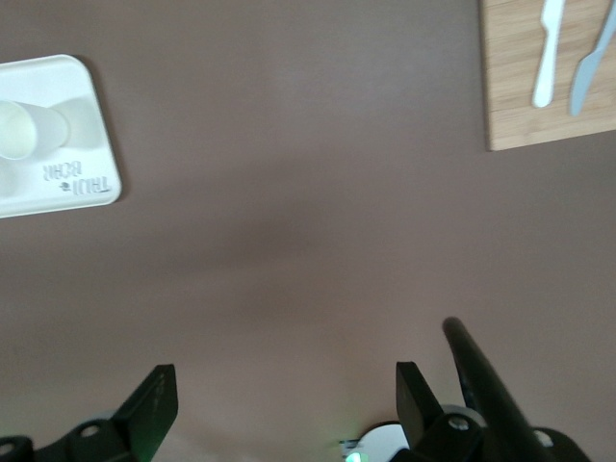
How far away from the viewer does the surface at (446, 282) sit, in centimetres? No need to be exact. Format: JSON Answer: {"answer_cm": 61}
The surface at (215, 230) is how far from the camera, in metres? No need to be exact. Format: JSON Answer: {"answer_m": 0.60}
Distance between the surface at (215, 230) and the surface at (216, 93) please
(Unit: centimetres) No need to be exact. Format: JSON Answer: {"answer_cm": 21}
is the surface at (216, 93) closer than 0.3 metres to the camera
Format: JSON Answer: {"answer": false}
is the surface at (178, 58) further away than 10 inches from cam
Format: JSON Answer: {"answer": true}
